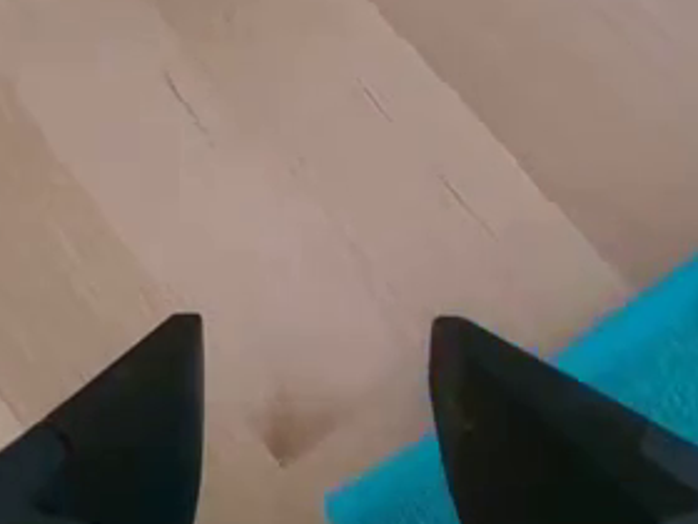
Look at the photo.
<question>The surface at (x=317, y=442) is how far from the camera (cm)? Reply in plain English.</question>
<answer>It's about 19.8 cm away.</answer>
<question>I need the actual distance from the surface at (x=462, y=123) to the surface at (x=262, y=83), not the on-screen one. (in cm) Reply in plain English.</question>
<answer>Estimated: 5.4 cm.</answer>
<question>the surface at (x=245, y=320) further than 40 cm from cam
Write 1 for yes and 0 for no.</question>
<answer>0</answer>
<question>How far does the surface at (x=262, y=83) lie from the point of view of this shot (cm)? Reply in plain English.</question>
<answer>It's about 21.8 cm away.</answer>
